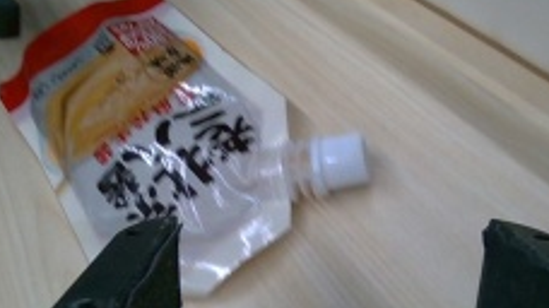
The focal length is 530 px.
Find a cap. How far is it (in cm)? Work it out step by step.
Position in the image: (338, 150)
Edge pixels: (311, 168), (364, 160)
Span in pixels = sqrt((364 - 311)^2 + (168 - 160)^2) = 54 px
True span ≈ 1.7 cm
Distance from the camera = focal length * true span / span in pixels = 530 * 1.7 / 54 = 16.7 cm
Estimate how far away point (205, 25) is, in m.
0.247
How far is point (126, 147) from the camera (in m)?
0.197
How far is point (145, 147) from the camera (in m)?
0.194
